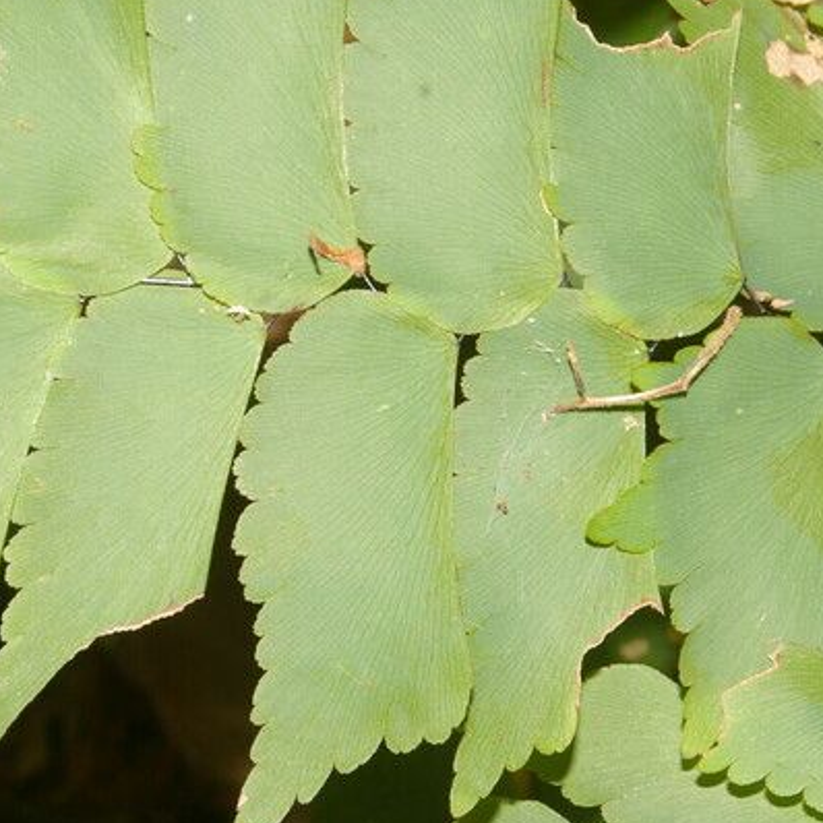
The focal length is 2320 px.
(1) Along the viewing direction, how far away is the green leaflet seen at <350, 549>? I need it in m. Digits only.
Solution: 0.179
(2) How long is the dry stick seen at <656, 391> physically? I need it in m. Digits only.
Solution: 0.017
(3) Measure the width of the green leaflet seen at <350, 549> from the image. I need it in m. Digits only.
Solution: 0.017
